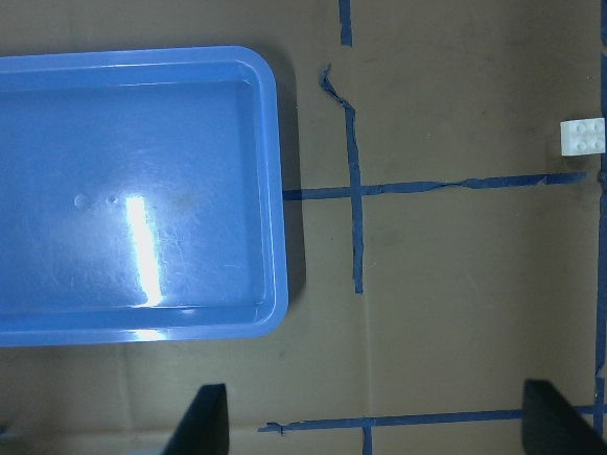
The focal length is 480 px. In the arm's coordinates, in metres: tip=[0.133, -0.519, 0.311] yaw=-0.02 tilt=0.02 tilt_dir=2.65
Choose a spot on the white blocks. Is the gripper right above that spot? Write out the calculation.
White blocks: at (582, 137)
Going straight down, the gripper lands at: (355, 250)
Error right in the picture ≈ 0.205 m
Error up in the picture ≈ 0.105 m
Picture right, in the arm's axes = (cos(yaw), sin(yaw)) = (cos(-0.02), sin(-0.02)) = (1.000, -0.020)
Picture up, in the arm's axes = (-sin(yaw), cos(yaw)) = (0.020, 1.000)
Move = error right · picture right + error up · picture up = 0.205 · (1.000, -0.020) + 0.105 · (0.020, 1.000) = (0.207, 0.101) m
Goal = tip + move = (0.133, -0.519) + (0.207, 0.101) = (0.340, -0.418) m
Length of the move = √(0.207² + 0.101²) = 0.230 m
Lined up (within 0.02 m)? 0.230 ≥ 0.02, so no
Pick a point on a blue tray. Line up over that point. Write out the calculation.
Blue tray: at (209, 124)
Going straight down, the gripper lands at: (355, 250)
Error right in the picture ≈ -0.136 m
Error up in the picture ≈ 0.123 m
Picture right, in the arm's axes = (cos(yaw), sin(yaw)) = (cos(-0.02), sin(-0.02)) = (1.000, -0.020)
Picture up, in the arm's axes = (-sin(yaw), cos(yaw)) = (0.020, 1.000)
Move = error right · picture right + error up · picture up = -0.136 · (1.000, -0.020) + 0.123 · (0.020, 1.000) = (-0.134, 0.126) m
Goal = tip + move = (0.133, -0.519) + (-0.134, 0.126) = (-0.001, -0.393) m
Length of the move = √((-0.134)² + 0.126²) = 0.184 m
Lined up before moving (within 0.02 m)? 0.184 ≥ 0.02, so no
